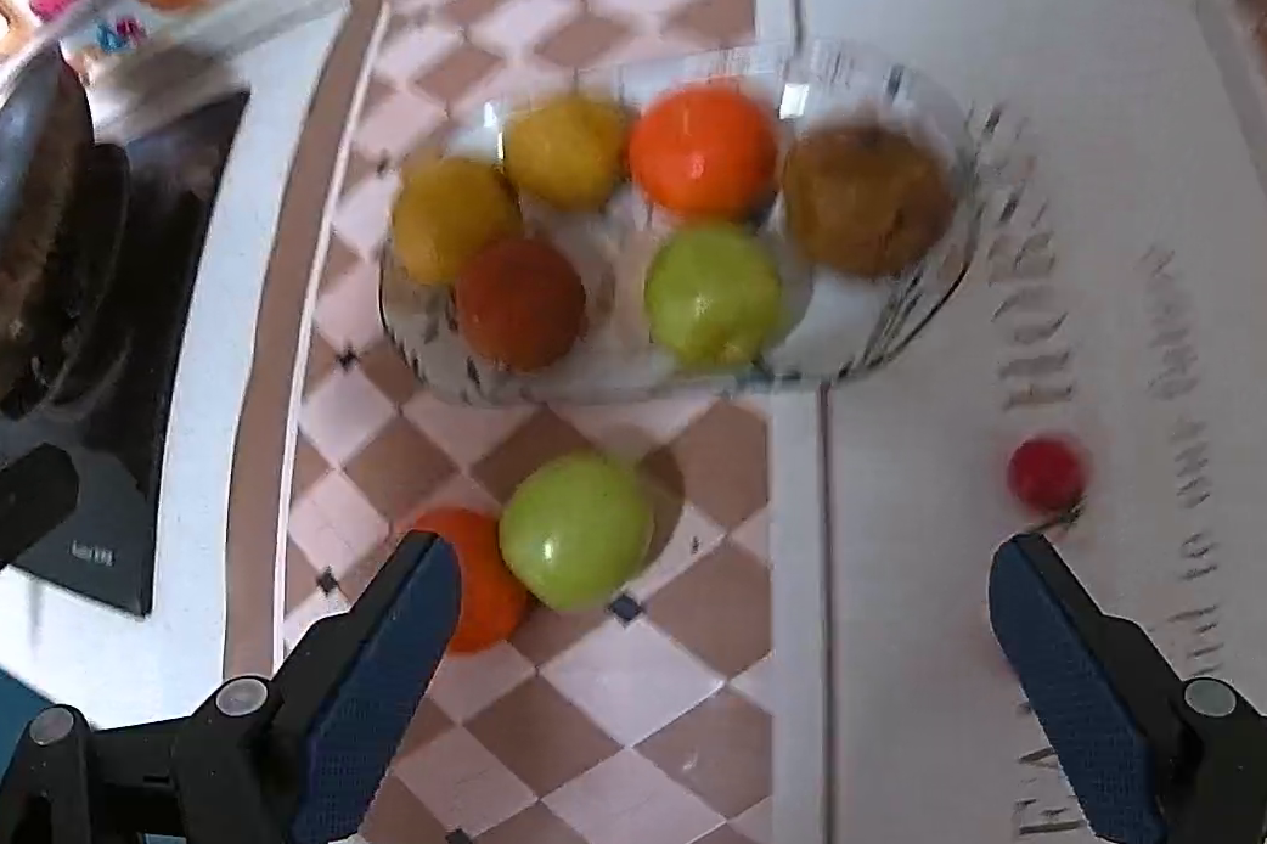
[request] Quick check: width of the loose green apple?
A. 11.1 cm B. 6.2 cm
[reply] B.
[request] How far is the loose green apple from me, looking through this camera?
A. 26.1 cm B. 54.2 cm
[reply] A.
